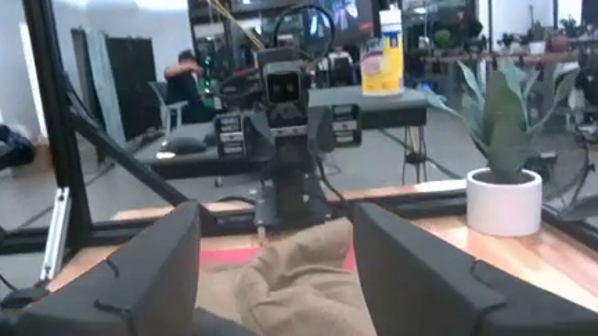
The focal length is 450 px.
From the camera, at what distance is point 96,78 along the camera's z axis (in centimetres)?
506.3

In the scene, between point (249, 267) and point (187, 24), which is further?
point (187, 24)

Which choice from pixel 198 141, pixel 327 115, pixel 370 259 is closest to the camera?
pixel 370 259

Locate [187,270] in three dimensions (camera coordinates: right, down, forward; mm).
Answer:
(-21, 19, 84)

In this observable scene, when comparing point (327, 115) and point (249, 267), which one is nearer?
point (249, 267)

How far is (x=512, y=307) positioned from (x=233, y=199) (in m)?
0.863

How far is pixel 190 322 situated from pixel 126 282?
37 millimetres

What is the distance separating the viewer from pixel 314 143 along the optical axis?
0.530 meters

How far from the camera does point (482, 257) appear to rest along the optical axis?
0.612 metres

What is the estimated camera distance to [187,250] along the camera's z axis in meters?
0.083

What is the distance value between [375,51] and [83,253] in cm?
82.9

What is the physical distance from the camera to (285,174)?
0.739m

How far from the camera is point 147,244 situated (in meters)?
0.076

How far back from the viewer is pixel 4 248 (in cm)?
73.0

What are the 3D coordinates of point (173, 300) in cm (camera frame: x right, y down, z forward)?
(-2.2, 2.3, 7.6)

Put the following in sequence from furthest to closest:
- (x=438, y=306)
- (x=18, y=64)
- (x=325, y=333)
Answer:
(x=18, y=64) > (x=325, y=333) > (x=438, y=306)

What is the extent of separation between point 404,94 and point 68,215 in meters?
0.845

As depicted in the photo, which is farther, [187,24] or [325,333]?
[187,24]

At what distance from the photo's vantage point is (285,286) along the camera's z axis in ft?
1.375

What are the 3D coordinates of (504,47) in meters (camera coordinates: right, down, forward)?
(2.168, -1.293, 5.035)

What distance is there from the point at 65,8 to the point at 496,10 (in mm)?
4774

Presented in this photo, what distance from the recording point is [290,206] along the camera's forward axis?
0.736 meters

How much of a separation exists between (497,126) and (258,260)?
0.386 m
